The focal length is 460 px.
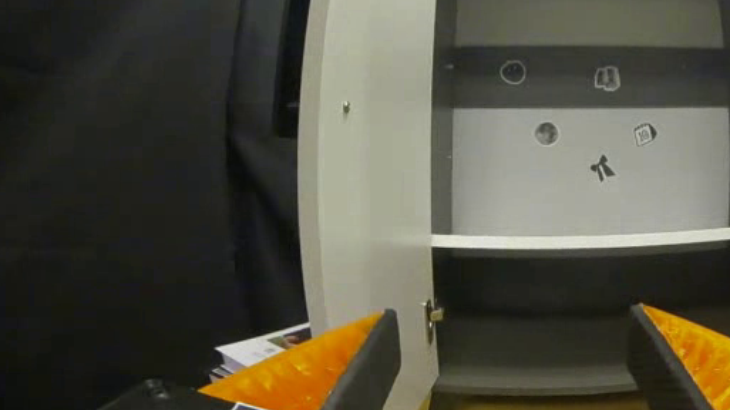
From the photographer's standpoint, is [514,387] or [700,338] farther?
[514,387]

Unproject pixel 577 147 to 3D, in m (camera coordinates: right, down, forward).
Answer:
(0.348, -0.103, 0.684)

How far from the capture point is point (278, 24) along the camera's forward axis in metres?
1.03

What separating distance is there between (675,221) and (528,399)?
1.398 ft

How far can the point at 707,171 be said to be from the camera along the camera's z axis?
0.61 metres

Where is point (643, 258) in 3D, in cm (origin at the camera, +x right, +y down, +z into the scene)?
(45.4, 12.2, 65.9)

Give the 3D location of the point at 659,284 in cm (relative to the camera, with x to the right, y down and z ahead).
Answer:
(48.5, 18.0, 65.6)

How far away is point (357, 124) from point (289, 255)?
796 millimetres

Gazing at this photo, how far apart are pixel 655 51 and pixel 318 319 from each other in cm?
71.0

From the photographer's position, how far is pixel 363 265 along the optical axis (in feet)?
1.09

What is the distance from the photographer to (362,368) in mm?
132

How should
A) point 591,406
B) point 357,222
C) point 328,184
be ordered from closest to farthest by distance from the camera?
point 328,184 → point 357,222 → point 591,406

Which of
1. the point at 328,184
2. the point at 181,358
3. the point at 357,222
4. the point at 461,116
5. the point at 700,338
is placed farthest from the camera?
the point at 181,358

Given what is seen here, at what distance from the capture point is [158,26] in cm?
83.4

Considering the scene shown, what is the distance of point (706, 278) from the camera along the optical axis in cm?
62.4

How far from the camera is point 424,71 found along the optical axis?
1.497 feet

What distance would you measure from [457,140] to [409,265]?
39.2 centimetres

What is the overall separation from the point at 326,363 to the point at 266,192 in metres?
0.94

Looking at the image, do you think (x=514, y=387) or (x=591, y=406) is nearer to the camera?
(x=514, y=387)

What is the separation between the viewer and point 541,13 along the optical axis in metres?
0.66

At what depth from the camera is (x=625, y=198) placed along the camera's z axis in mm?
671

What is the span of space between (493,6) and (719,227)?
61.2cm

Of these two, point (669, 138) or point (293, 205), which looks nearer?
point (669, 138)
